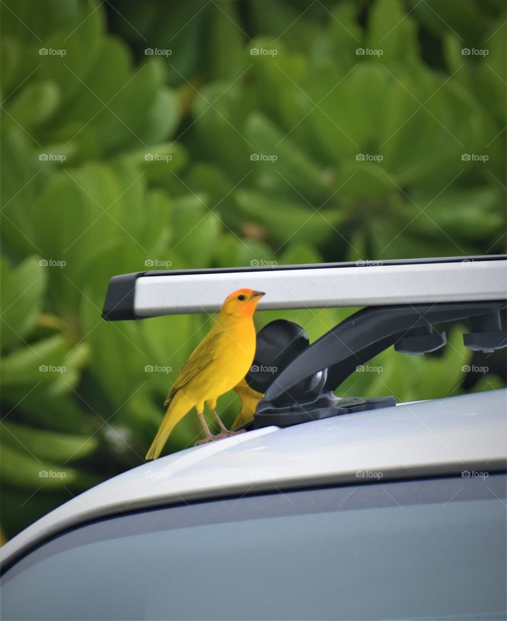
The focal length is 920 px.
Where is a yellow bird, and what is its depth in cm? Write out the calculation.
Location: (213, 368)
Opposite edges: (155, 459), (257, 291)
Size in pixels = √((257 − 155)² + (459 − 291)²) = 197 px
Physical size ≈ 13.3 cm
Depth = focal length × physical size ÷ size in pixels = 920 × 13.3 ÷ 197 = 62.1 cm
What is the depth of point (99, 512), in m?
0.539
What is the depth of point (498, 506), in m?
0.487
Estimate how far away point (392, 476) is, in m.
0.498
